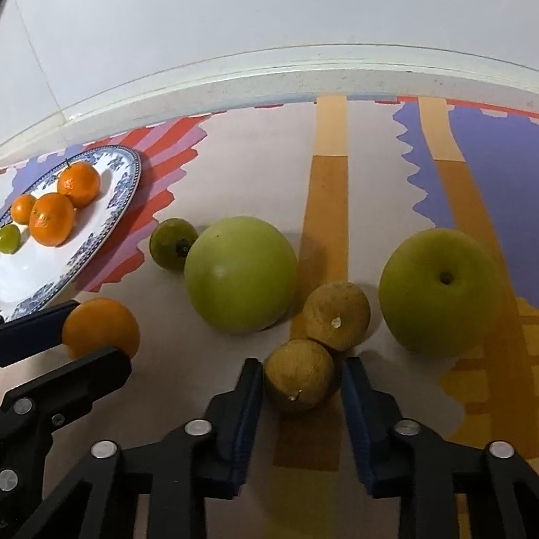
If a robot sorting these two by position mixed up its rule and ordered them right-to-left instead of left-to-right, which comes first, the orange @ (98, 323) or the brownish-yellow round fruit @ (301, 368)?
the brownish-yellow round fruit
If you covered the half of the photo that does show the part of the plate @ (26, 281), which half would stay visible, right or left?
right
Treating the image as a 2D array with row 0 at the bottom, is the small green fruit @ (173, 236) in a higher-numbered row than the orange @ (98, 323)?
yes
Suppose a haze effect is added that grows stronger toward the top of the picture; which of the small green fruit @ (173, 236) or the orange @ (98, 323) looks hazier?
the small green fruit
